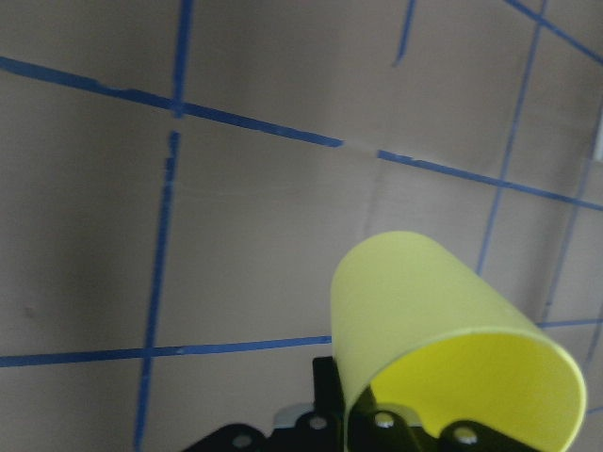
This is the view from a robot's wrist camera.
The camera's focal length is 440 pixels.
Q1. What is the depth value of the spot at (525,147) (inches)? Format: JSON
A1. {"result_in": 20.3}

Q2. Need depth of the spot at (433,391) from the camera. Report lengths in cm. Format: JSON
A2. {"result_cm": 17.6}

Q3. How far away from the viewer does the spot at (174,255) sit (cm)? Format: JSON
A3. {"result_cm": 40.8}

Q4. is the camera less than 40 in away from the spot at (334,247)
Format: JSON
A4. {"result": true}

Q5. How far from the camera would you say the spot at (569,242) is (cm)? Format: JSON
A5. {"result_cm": 58.7}

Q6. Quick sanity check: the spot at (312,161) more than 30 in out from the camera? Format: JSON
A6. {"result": false}

